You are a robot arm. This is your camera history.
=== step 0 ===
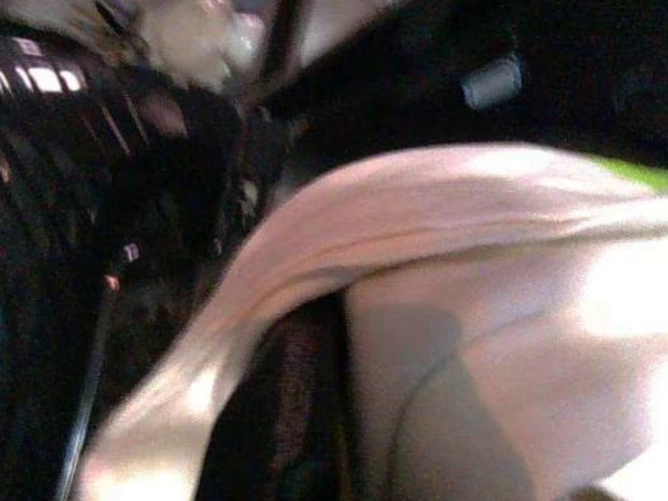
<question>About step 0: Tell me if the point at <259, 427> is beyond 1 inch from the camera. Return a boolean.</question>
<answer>True</answer>
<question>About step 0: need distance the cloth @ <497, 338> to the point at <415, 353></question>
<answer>Approximately 0.4 inches.</answer>
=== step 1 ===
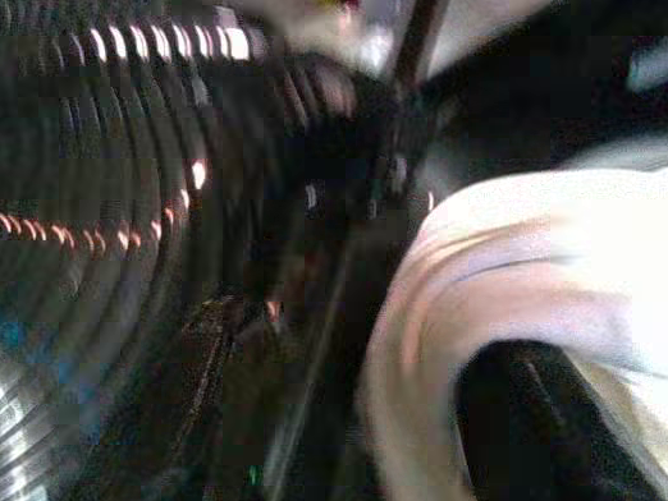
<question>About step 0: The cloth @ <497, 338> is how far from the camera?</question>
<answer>Approximately 2.6 inches.</answer>
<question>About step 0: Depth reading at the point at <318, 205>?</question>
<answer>Approximately 3.7 inches.</answer>
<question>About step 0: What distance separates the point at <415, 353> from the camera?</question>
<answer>Approximately 2.7 inches.</answer>
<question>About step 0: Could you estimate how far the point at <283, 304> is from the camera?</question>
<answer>Approximately 3.1 inches.</answer>
